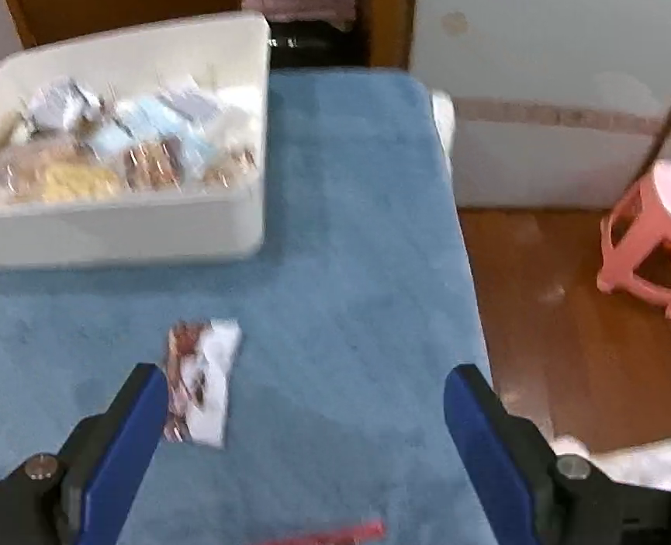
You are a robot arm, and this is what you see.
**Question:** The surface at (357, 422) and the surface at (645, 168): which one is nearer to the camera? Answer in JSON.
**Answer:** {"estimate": "surface at (357, 422)"}

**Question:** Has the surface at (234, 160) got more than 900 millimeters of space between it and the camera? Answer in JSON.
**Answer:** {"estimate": false}

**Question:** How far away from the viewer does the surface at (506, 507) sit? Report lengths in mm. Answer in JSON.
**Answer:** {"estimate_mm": 79}

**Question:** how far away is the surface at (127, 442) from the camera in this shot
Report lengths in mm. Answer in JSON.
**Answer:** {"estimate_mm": 87}

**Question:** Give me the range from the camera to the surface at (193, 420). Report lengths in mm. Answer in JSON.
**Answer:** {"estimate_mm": 278}

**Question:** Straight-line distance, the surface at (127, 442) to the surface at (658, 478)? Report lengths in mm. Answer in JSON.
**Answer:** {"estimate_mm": 558}

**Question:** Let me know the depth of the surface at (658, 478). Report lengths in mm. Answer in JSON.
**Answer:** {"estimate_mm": 408}

